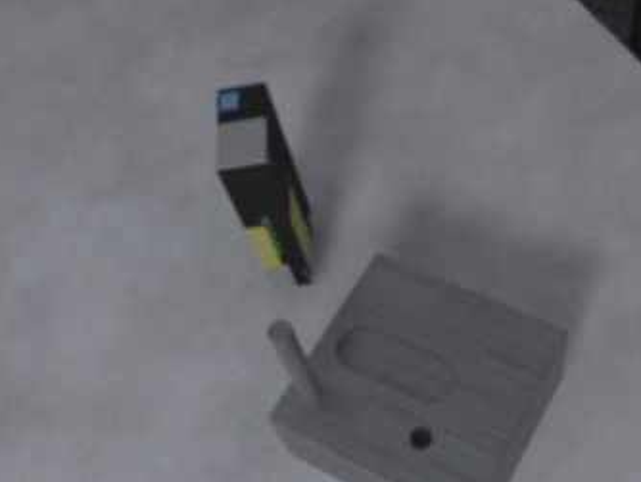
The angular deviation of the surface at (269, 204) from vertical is 0°.
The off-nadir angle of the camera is 37°.
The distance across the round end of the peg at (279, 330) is 0.9 cm.
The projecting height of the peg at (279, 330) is 5.7 cm.
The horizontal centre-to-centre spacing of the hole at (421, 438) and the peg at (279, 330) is 4.9 cm.
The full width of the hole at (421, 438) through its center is 1.0 cm.
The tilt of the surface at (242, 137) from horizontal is 0°.
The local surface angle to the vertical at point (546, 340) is 90°.
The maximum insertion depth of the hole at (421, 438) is 1.5 cm.
